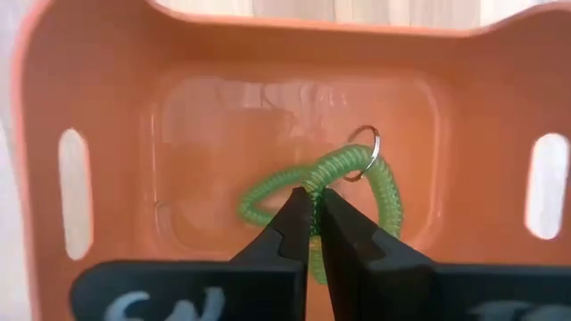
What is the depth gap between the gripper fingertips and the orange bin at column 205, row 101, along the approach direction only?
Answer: The orange bin: 7.2 cm.
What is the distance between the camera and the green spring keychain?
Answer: I'd say 11.9 cm.
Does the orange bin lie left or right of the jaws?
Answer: I'd say left.
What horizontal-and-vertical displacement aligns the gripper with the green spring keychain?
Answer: Jog 1.8 cm right and 1.5 cm up.
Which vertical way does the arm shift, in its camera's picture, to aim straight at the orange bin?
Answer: The answer is up.
